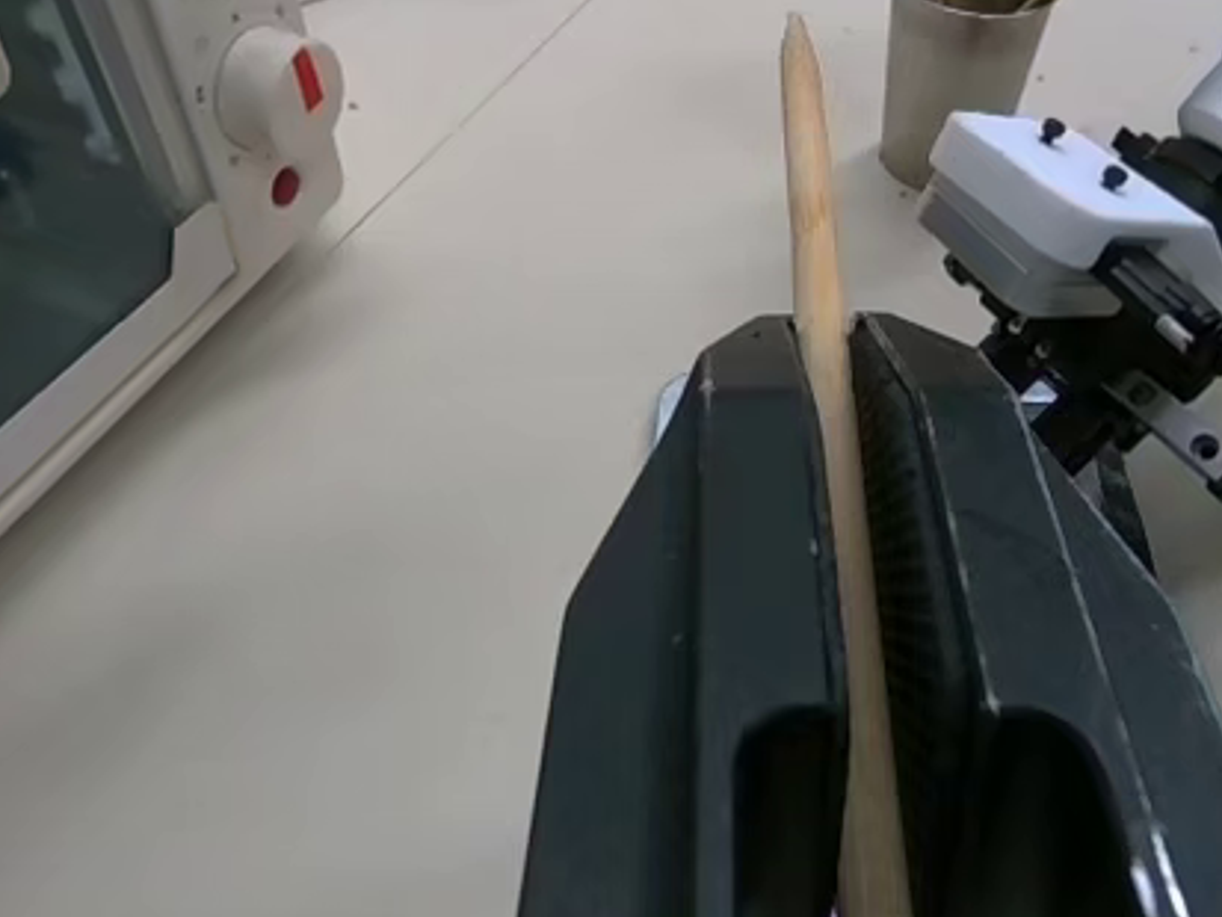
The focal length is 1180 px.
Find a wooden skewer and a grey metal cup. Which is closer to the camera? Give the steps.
Wooden skewer: at (877, 909), depth ≈ 6.6 cm
Grey metal cup: at (963, 54), depth ≈ 41.2 cm
Compare the depths: 6.6 < 41.2
Closer: wooden skewer
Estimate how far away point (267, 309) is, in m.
0.387
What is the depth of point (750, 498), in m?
0.070
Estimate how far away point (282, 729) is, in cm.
28.2
